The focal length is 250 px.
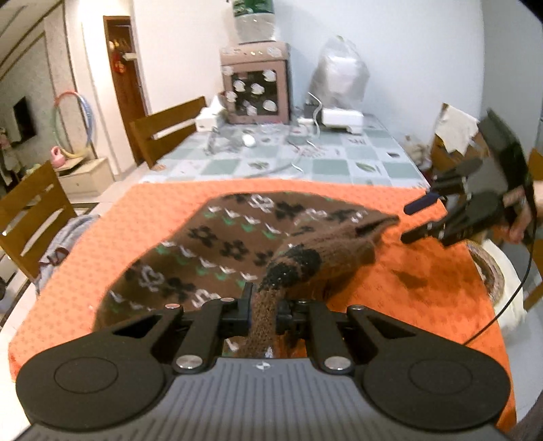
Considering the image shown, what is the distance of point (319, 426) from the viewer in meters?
0.039

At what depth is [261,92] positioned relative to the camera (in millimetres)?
903

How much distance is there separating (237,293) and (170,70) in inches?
51.56

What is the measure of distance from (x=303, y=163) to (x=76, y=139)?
122.58 inches

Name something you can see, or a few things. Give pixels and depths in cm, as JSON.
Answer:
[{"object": "orange cloth", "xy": [163, 204], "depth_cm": 55.1}, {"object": "brown patterned sweater", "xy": [217, 251], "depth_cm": 38.1}]

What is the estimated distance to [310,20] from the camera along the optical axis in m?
0.858

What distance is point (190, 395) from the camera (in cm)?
4.7

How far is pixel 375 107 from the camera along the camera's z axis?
1.061 m

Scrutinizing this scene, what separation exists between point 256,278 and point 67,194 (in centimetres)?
328.7

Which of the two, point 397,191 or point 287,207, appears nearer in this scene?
point 287,207

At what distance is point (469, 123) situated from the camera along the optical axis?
744mm

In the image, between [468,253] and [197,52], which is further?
[197,52]

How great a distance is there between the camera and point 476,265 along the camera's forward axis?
31.5 cm

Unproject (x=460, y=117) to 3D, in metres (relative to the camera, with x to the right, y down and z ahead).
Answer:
(0.873, -0.494, 0.794)

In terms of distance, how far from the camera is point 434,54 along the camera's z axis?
2.637 feet

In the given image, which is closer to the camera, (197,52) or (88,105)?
(197,52)

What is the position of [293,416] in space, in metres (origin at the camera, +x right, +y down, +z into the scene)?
(0.006, 0.040, 0.042)

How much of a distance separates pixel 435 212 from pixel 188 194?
54.6 centimetres
